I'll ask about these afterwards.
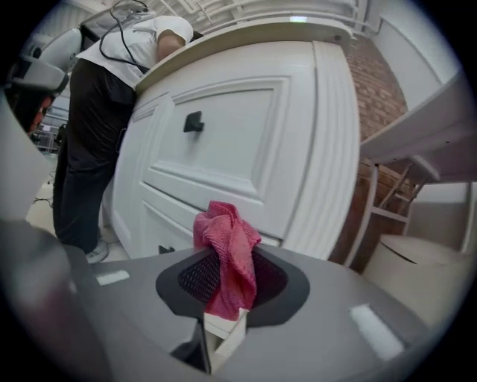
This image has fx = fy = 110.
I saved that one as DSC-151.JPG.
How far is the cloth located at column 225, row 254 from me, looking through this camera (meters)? Approximately 0.088m.
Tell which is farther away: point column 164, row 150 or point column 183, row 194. Point column 164, row 150.
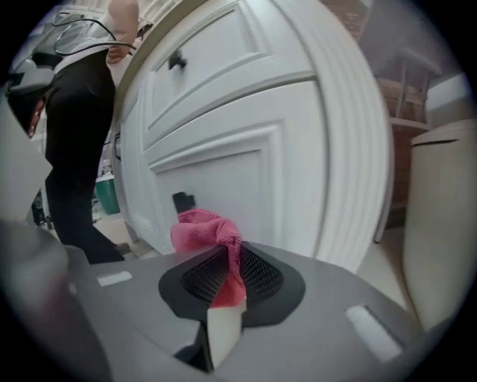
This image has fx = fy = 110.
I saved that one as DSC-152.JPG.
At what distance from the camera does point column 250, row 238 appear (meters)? Approximately 0.120m.
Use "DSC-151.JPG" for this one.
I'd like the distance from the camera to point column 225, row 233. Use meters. Approximately 0.098m.
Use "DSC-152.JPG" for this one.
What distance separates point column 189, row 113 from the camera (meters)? Approximately 0.119m.
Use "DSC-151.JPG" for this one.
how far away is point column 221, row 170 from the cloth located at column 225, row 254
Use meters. Approximately 0.097m.
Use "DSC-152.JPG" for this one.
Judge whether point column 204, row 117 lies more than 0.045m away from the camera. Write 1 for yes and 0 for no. 1
